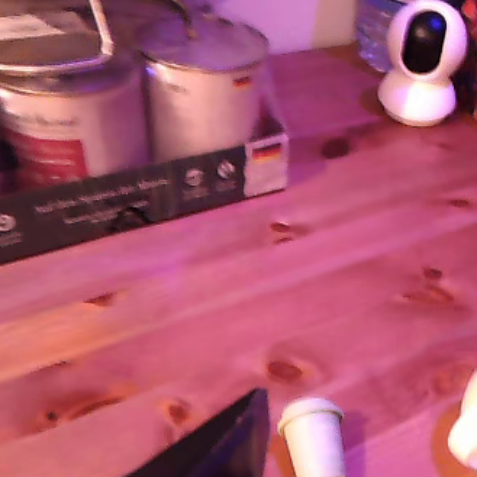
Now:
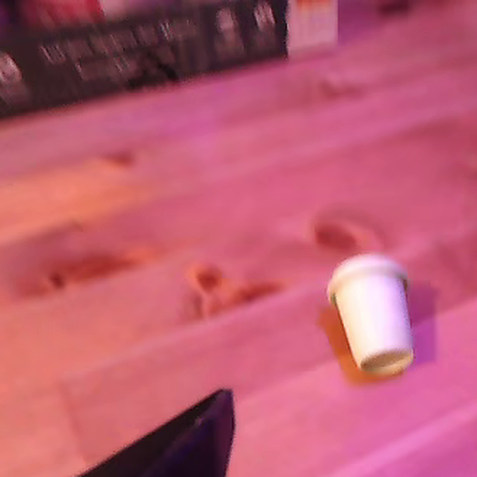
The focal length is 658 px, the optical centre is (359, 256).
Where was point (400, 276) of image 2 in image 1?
[337, 413]
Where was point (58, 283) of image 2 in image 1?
[52, 419]
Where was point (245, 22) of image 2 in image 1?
[210, 176]
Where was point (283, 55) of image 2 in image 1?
[241, 198]
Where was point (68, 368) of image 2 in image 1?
out of view
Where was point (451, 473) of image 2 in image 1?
out of view
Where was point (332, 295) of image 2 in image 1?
[281, 428]
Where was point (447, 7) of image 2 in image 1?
[380, 148]
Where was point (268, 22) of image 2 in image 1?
[229, 175]
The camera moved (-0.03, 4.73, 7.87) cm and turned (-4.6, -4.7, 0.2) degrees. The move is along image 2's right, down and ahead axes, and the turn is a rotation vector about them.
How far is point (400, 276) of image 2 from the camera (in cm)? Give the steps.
Match in image 1: (337, 413)
Lens distortion: small
Corrected for the turn = (337, 413) rotated by (4.6, 4.7, -0.2) degrees = (391, 358)
Disparity in y = 358 - 276 = 82 px
Pixels from centre = 358 - 256 = 102 px
Depth = (focal length * move down - pixels from centre * move ahead) / disparity = (658 * 4.73 - 102 * 7.87) / 82 = (3112.34 - 802.74) / 82 = 2309.6 / 82 = 28.2 cm
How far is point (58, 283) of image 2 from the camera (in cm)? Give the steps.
Match in image 1: (52, 419)
Lens distortion: small
Corrected for the turn = (52, 419) rotated by (4.6, 4.7, -0.2) degrees = (120, 360)
Disparity in y = 360 - 283 = 77 px
Pixels from centre = 360 - 256 = 104 px
Depth = (focal length * move down - pixels from centre * move ahead) / disparity = (658 * 4.73 - 104 * 7.87) / 77 = (3112.34 - 818.48) / 77 = 2293.86 / 77 = 29.8 cm
